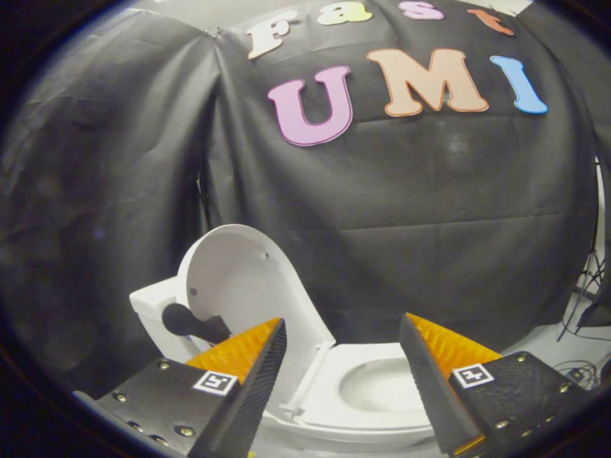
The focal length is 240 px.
| spatial distance the spot at pixel (x=512, y=170) to the toilet lid at (x=242, y=280) (mm) | 837 |
| tank pixel | (x=152, y=308) |
